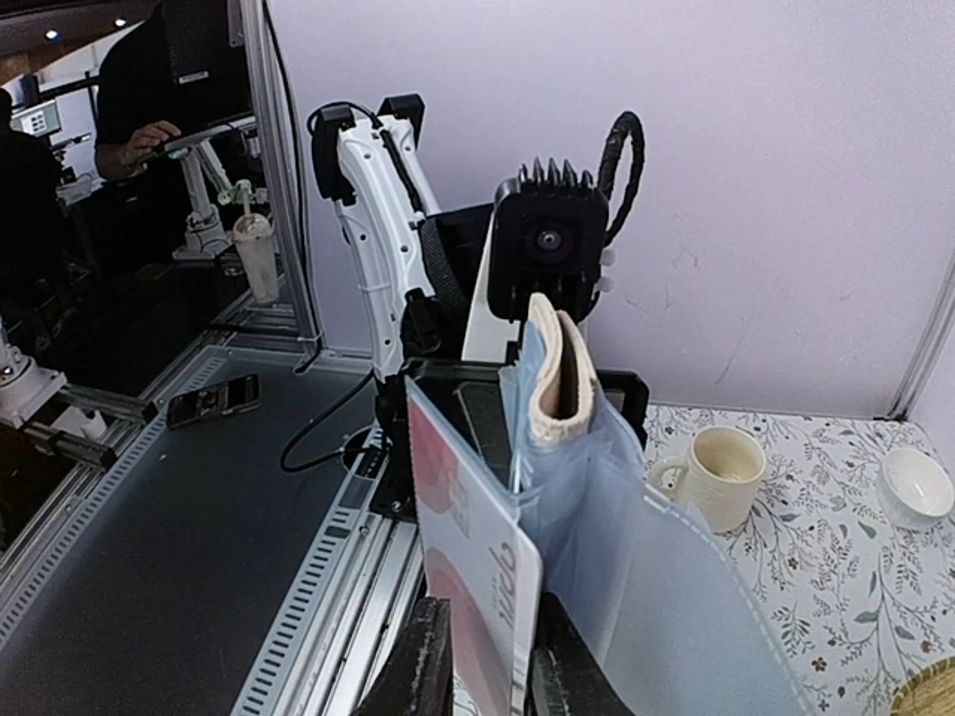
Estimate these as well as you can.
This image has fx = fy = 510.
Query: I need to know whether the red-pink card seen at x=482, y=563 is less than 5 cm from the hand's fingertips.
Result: yes
